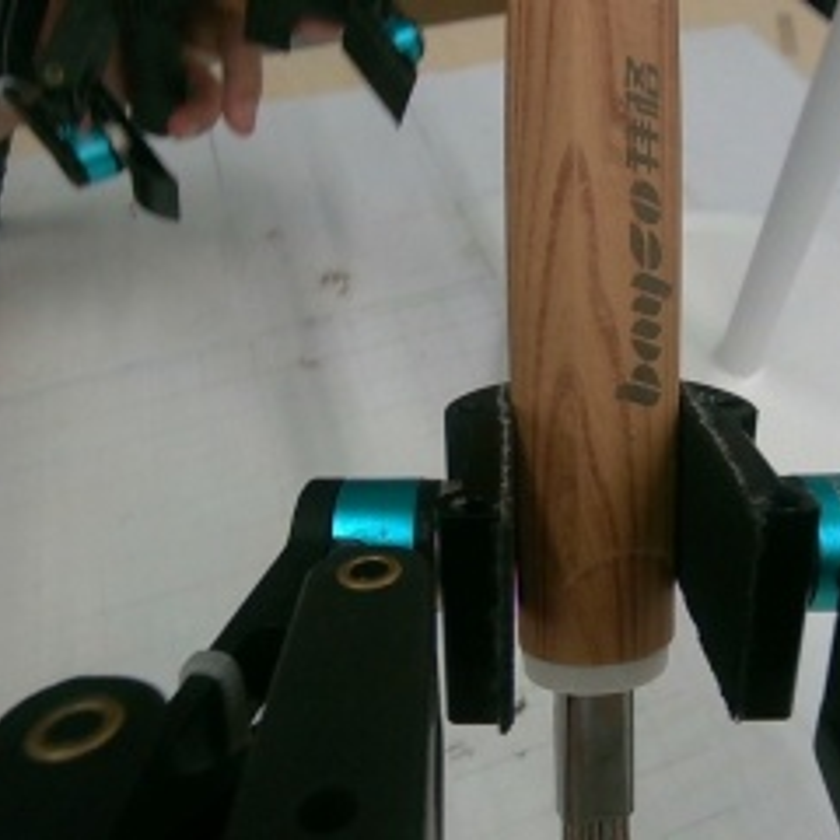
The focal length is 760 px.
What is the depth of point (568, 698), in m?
0.098
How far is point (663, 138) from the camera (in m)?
0.091
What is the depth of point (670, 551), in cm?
9.8
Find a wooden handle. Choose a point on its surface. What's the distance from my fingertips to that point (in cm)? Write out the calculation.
Where the fingertips would meet: at (574, 463), depth ≈ 11.2 cm
Wooden handle: at (593, 47), depth ≈ 8.9 cm
Ahead = object depth − fingertip depth = 8.9 − 11.2 = -2.3 cm
Right of the fingertips ≈ 0.0 cm
Down from the fingertips ≈ -5.0 cm
Total distance = √(ahead² + right² + down²) = √((-2.3)² + 0.0² + (-5.0)²) = 5.5 cm
